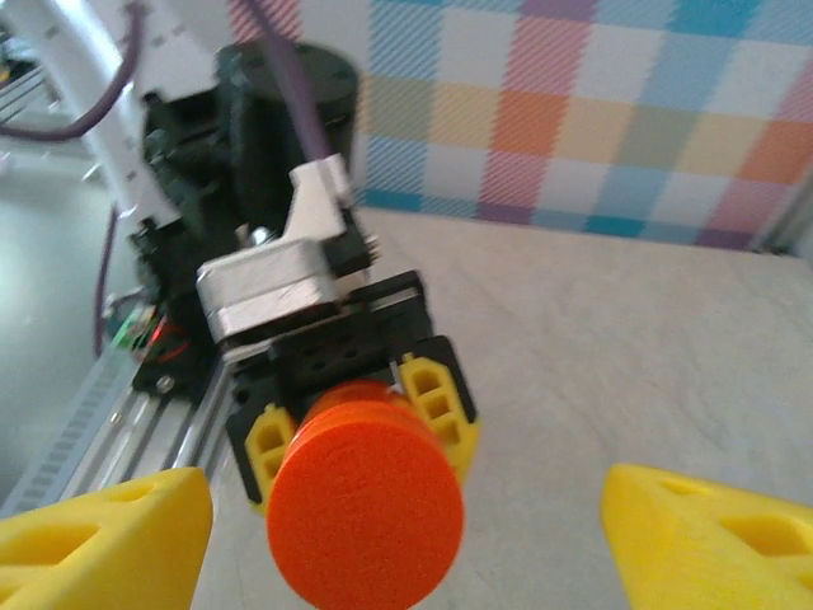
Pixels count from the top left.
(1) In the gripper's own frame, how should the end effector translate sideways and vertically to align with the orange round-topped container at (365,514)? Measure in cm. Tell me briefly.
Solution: It's 1.0 cm to the left and 2.4 cm down.
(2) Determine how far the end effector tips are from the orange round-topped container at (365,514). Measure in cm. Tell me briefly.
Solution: It's 3.1 cm.
